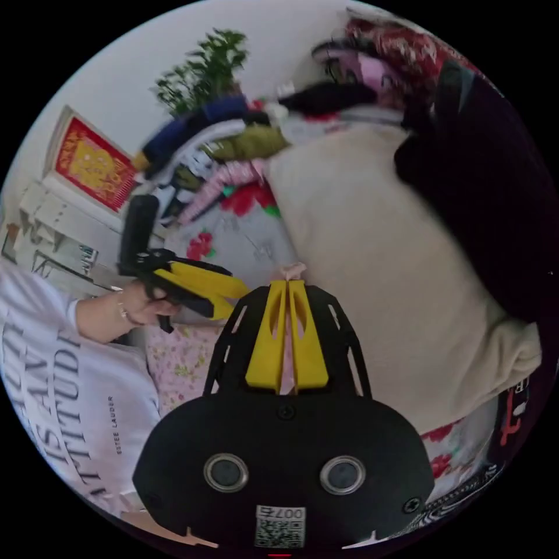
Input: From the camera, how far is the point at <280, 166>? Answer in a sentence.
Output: Measured from the camera, the point at <280, 166> is 286 millimetres away.
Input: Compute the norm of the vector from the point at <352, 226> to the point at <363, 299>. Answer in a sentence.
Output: distance from the point at <352, 226> to the point at <363, 299> is roughly 107 millimetres
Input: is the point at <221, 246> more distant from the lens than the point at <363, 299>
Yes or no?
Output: Yes
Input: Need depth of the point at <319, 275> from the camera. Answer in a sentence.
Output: The camera sees the point at <319, 275> at a depth of 235 millimetres.
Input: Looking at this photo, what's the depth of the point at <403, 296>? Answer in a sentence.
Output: The camera is separated from the point at <403, 296> by 176 millimetres.
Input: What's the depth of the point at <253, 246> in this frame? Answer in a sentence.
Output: The depth of the point at <253, 246> is 325 millimetres.
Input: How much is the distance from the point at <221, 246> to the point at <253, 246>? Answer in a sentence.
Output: The straight-line distance between the point at <221, 246> and the point at <253, 246> is 88 millimetres.
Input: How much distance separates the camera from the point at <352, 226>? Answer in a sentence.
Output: In camera coordinates, the point at <352, 226> has a depth of 220 millimetres.
